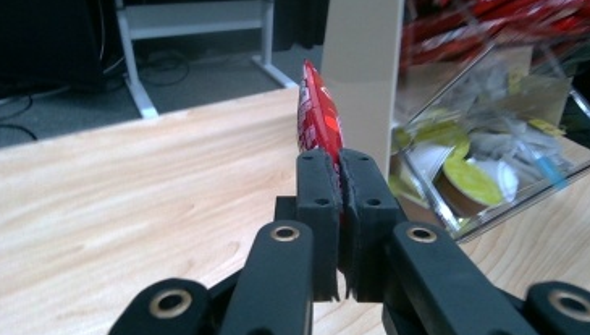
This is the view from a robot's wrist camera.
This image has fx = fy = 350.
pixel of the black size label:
Not found.
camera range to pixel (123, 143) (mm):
407
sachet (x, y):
(319, 117)
